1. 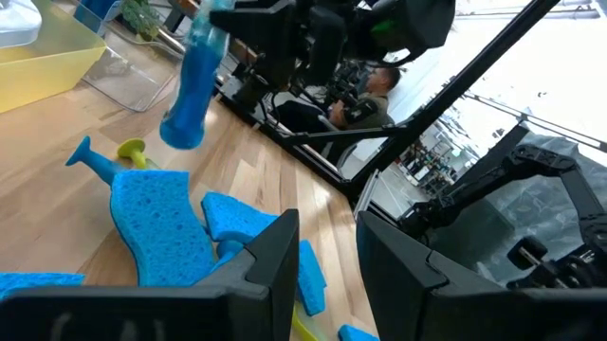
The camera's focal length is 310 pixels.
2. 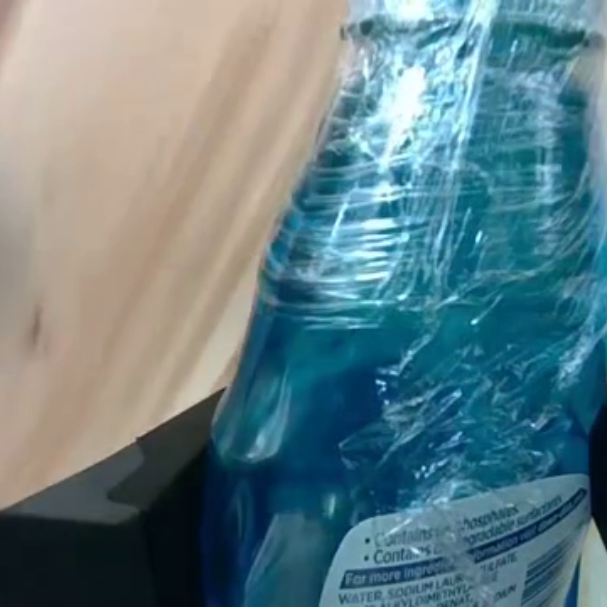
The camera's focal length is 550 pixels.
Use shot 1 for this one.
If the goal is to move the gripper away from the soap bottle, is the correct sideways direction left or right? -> right
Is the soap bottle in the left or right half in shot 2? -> right
